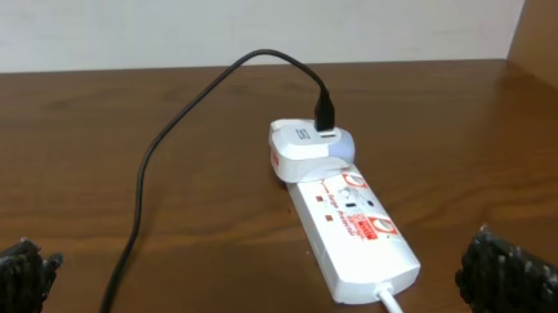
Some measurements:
Depth reading at the spot at pixel (405, 177)?
Answer:
0.419 m
How far from the camera would you say the spot at pixel (294, 16) is?
Answer:
0.593 m
Looking at this photo, what's the depth of the spot at pixel (10, 192)?
Answer:
0.350 m
Is the spot at pixel (93, 56) nearer to the point the photo was taken from than the spot at pixel (217, 210)? Reply YES or NO.
Answer:
NO
Next, the distance between the spot at pixel (405, 177) and the spot at pixel (294, 16).
Answer:
0.298 m
depth of the spot at pixel (458, 49)
Answer:
0.689 m
